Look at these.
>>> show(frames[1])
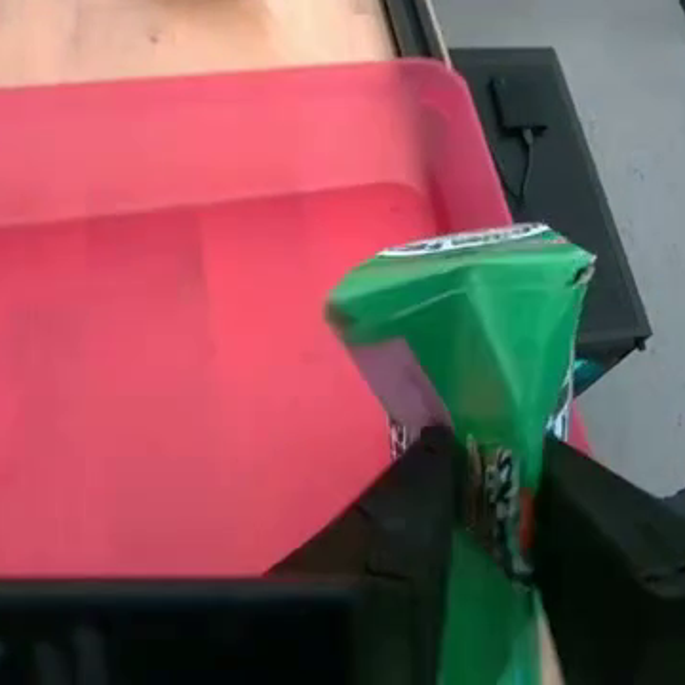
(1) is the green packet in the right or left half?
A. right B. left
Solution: A
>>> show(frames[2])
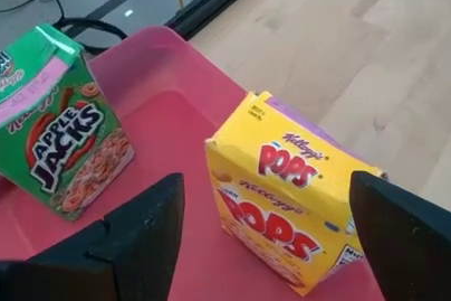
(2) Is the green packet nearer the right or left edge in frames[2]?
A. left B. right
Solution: A
